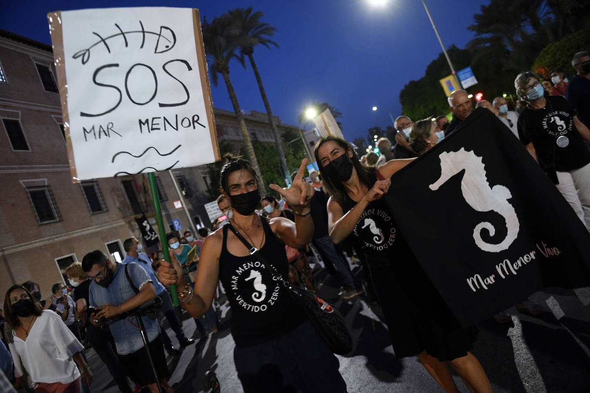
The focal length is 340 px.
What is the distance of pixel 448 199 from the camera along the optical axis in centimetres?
217

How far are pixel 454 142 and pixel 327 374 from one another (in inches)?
67.4

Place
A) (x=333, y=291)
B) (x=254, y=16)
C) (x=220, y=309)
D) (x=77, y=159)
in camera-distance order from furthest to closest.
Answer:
(x=254, y=16)
(x=220, y=309)
(x=333, y=291)
(x=77, y=159)

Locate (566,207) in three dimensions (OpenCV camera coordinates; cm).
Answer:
(162, 6, 201)

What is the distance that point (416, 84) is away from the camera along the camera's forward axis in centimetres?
4809

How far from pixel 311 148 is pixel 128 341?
6358cm

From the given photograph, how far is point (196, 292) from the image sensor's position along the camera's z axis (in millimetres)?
2234

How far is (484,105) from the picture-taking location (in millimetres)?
2982

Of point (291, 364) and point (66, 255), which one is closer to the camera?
point (291, 364)

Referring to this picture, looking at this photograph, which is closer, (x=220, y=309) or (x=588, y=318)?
(x=588, y=318)

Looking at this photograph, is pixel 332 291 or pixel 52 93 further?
pixel 52 93

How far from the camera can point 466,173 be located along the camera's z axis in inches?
86.7

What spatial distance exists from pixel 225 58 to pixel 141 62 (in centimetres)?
2292

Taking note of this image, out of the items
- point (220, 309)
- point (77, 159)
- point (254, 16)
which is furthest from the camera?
point (254, 16)

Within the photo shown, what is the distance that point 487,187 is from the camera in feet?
7.15

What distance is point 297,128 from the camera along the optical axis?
71.8m

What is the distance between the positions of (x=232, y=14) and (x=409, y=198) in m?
25.5

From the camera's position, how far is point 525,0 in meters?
29.5

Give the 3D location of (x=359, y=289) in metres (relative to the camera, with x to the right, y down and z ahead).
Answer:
(1.16, 1.66, 6.04)

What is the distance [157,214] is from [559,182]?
4361 mm

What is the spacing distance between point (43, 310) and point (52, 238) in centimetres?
1793

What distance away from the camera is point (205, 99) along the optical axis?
84.9 inches

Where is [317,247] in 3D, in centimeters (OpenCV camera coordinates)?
(45, 101, 669)
